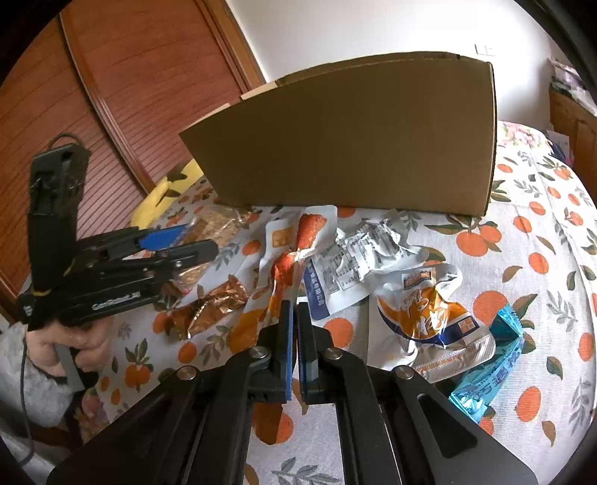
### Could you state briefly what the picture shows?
The picture shows two black gripper devices, one of them held by a hand, near a group of crumpled wrappers and a cardboard box on a patterned cloth.

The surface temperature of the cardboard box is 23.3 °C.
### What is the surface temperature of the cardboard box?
The surface temperature of the cardboard box is 23.3 °C.

### What's the depth of pixel (198, 388) in this frame (m)? Return JSON.
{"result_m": 0.062}

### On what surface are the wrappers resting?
A cloth with a fruit-and-leaf print.

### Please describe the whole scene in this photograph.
Several crumpled wrappers and packets lie on a cloth printed with orange fruit and leaves, in front of a brown cardboard box. A black gripper reaches in from the bottom edge, and a hand on the left holds another black gripper device. Wooden panelling and a pale wall are visible in the background.

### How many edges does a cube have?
A cube has twelve edges.

